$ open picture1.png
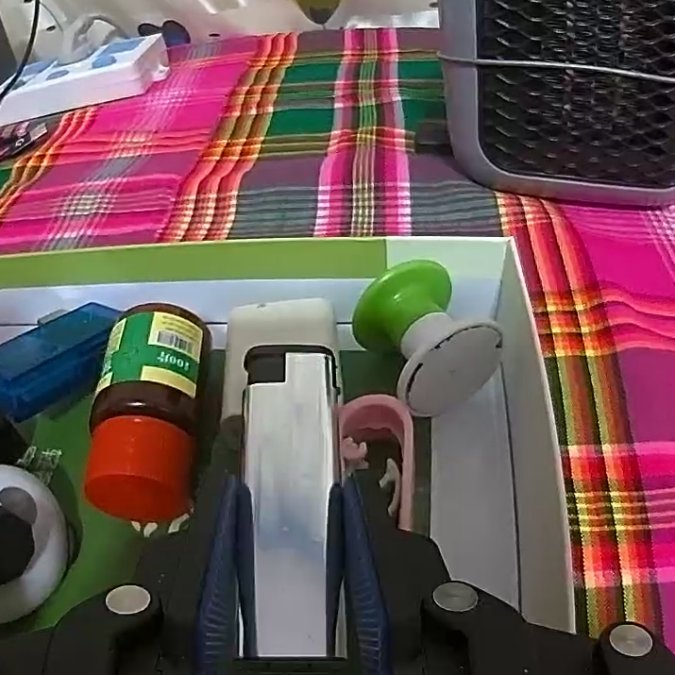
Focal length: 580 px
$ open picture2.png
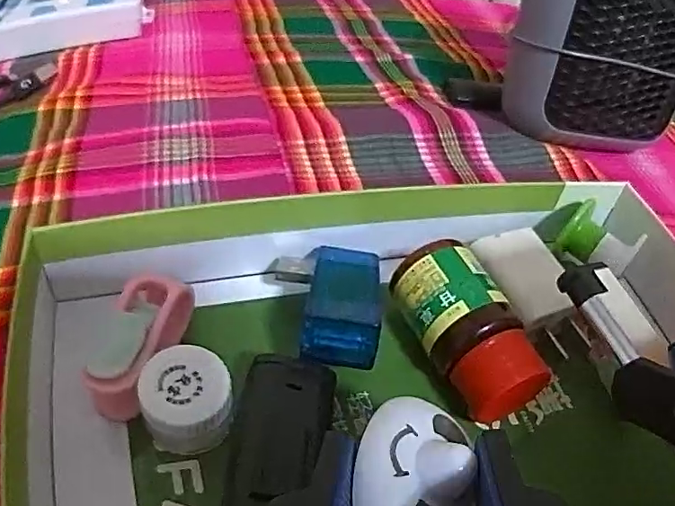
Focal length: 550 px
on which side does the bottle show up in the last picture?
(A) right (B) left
A
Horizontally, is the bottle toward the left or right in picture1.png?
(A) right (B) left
B
